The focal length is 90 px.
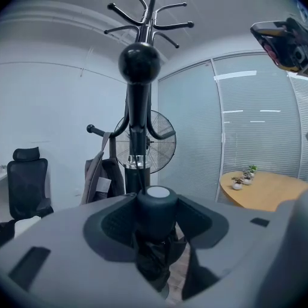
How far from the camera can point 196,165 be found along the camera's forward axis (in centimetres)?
125.1

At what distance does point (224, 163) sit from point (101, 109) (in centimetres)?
187.2

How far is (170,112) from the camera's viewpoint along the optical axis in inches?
57.76

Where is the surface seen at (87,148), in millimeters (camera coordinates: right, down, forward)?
(-892, -76, 1078)

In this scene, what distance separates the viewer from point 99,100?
3.653 ft

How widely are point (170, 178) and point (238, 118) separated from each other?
1381 mm

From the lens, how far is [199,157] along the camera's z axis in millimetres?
1221

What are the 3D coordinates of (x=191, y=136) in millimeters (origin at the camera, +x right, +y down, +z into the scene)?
(558, -265, 1269)

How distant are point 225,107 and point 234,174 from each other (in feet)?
2.756

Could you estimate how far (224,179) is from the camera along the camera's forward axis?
1.955ft

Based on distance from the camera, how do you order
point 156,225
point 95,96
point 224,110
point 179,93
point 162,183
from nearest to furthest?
1. point 156,225
2. point 224,110
3. point 95,96
4. point 179,93
5. point 162,183

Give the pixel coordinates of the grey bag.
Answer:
[100,175]

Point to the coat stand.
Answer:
(137,138)

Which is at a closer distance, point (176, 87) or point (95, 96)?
point (95, 96)

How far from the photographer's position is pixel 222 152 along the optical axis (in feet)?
3.267

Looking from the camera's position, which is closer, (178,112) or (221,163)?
(221,163)

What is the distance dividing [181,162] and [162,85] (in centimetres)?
148.9

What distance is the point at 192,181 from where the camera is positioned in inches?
51.91

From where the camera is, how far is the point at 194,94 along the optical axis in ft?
3.790
